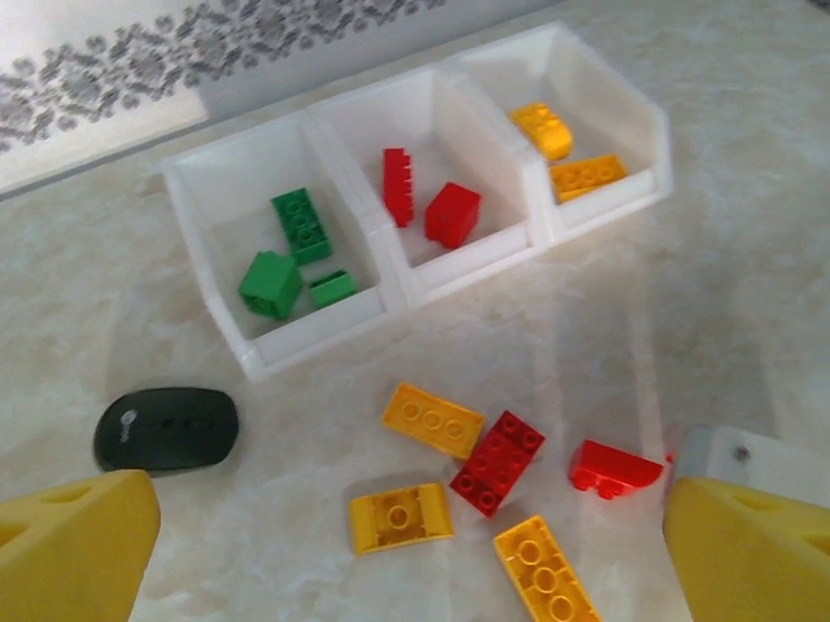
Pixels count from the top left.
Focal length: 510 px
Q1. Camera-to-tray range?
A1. 353 mm

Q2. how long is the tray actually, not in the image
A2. 361 mm

